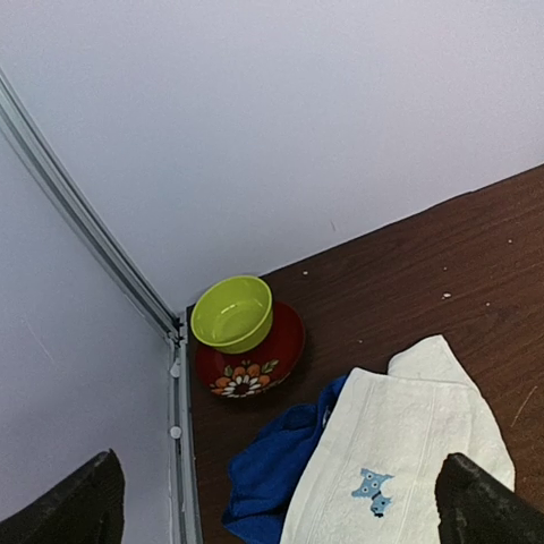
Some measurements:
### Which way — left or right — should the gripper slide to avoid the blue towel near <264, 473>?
right

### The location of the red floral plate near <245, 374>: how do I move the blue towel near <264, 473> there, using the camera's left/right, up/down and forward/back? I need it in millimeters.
left 28, then up 72, then forward 128

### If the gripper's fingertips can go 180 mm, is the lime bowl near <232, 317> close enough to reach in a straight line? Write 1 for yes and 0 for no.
0

